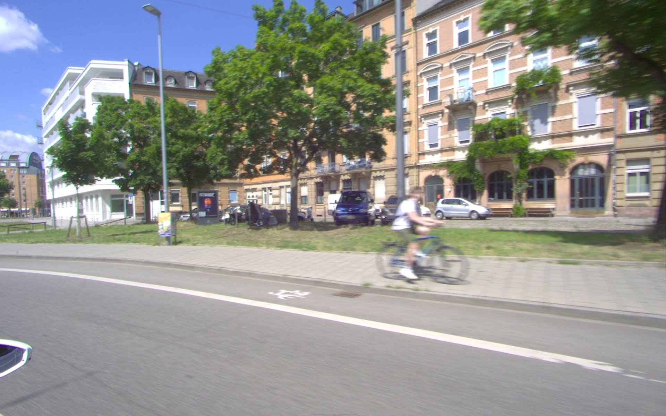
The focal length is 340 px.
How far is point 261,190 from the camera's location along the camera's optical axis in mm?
44290

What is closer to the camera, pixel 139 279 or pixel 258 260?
pixel 139 279

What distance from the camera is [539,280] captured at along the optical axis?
6.21 m

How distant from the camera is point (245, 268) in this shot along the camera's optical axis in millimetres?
8514

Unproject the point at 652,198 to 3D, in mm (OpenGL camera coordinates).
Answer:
(18242, 902, -19453)

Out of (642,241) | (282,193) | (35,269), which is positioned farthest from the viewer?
(282,193)

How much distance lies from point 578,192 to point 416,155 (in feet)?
39.2

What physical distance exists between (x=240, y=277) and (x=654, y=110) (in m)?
9.67

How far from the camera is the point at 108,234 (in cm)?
1938

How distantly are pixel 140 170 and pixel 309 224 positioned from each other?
708 inches

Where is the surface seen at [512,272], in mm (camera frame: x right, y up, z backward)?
(3575, -1120, -6799)

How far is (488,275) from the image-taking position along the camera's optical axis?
670cm

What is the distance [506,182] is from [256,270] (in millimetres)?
22334

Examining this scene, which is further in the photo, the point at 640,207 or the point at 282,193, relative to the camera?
the point at 282,193

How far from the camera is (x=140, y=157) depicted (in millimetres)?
27116

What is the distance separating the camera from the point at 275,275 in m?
7.73

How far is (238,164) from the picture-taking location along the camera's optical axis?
18.3 meters

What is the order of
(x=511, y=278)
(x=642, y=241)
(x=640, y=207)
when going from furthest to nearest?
(x=640, y=207) > (x=642, y=241) > (x=511, y=278)

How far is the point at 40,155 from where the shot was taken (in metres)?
68.2

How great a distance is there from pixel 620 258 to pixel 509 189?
79.6ft

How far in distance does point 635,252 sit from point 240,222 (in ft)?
65.9

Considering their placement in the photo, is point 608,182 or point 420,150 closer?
point 608,182

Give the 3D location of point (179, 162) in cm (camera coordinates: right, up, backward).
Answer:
(-1035, 339, -2287)
